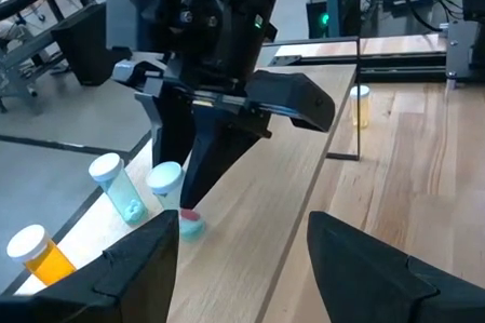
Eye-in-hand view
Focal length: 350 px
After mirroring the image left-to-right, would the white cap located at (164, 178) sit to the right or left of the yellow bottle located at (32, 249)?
left
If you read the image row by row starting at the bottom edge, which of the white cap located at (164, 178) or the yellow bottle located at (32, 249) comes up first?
the yellow bottle
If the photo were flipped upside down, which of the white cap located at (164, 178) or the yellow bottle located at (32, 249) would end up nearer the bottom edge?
the white cap
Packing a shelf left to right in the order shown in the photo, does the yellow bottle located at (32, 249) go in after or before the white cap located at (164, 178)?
before
